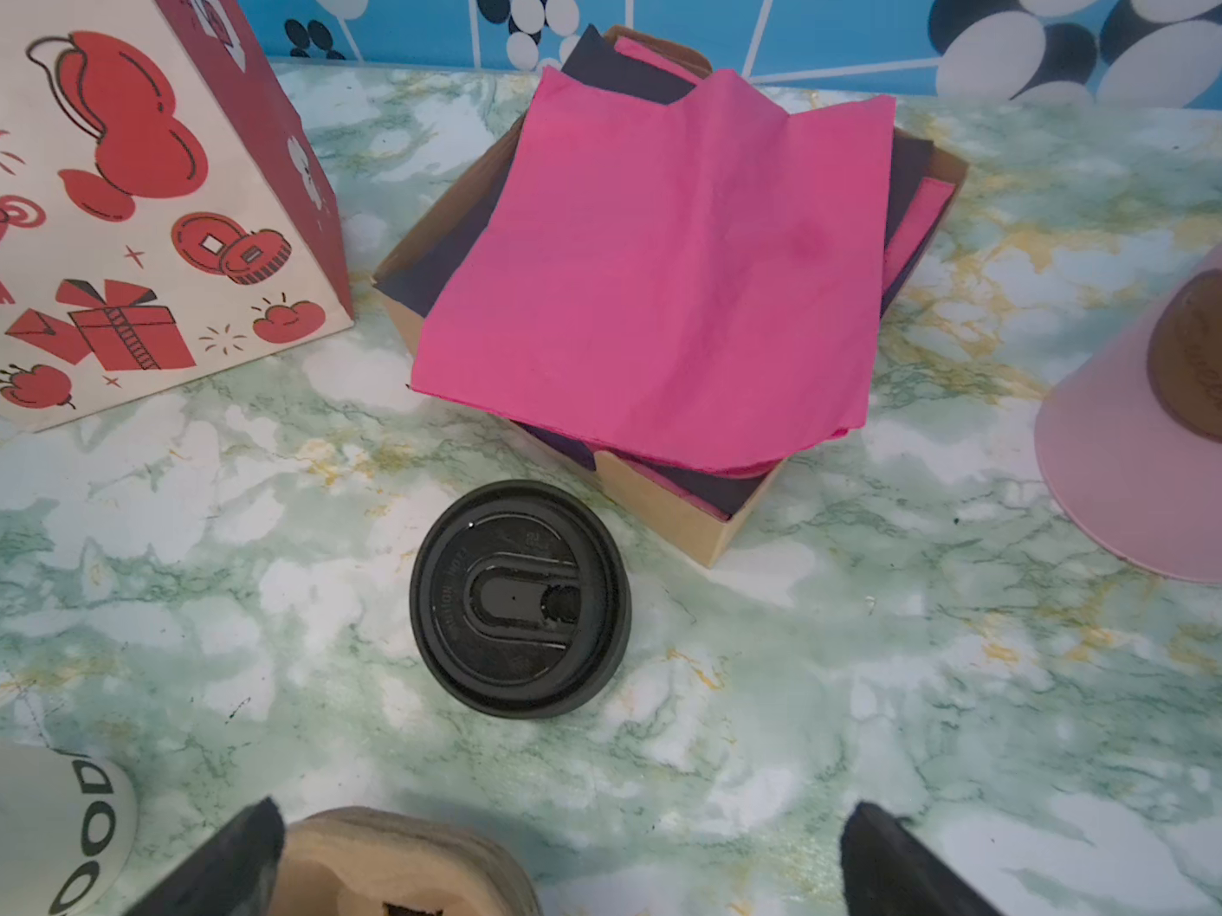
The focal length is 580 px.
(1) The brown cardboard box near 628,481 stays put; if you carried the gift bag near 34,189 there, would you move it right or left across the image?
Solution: right
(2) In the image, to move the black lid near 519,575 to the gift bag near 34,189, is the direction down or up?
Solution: up
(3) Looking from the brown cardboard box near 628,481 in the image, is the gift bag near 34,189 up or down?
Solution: up
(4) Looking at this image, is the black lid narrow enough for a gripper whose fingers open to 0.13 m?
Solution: yes
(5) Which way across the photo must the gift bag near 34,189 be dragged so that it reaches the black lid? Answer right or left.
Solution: right
